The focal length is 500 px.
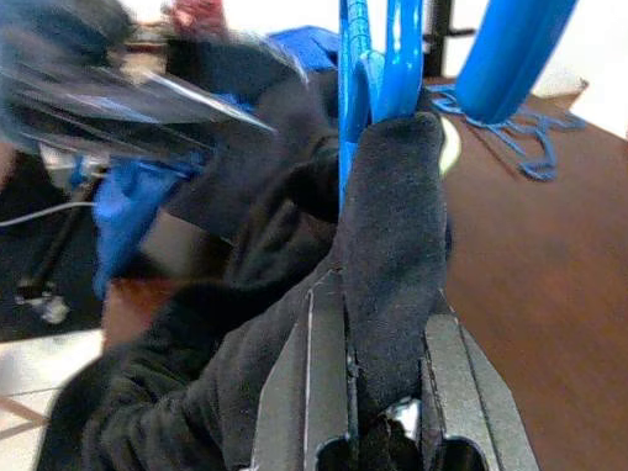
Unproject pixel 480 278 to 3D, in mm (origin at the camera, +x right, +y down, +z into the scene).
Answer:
(140, 35, 414)

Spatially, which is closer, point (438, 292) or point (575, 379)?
point (438, 292)

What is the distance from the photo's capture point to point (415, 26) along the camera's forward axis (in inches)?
3.24

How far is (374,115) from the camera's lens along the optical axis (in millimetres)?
91

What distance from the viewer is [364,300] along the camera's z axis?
80 millimetres

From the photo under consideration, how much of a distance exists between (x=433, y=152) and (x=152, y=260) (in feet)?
1.28

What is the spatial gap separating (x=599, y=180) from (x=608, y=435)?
1.159ft

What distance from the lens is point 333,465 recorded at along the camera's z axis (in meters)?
0.07

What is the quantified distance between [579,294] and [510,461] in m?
0.37

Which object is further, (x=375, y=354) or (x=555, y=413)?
(x=555, y=413)

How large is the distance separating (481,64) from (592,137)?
67.1 centimetres

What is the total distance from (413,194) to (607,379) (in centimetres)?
29.8

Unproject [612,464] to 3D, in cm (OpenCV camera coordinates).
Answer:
(15.7, 12.1, 26.1)

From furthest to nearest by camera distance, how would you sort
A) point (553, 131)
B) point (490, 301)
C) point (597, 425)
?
1. point (553, 131)
2. point (490, 301)
3. point (597, 425)

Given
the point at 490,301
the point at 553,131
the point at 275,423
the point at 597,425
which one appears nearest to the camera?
the point at 275,423

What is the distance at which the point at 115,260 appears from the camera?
1.373 ft

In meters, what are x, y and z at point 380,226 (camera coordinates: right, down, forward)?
(0.011, -0.002, 0.081)

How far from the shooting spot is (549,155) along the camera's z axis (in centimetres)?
61.2

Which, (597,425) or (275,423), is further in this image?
(597,425)

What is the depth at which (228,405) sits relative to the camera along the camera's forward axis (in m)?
0.13

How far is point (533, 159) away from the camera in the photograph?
1.974 feet

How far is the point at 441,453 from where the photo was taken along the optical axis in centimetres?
6.7

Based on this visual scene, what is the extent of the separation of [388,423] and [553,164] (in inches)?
23.51
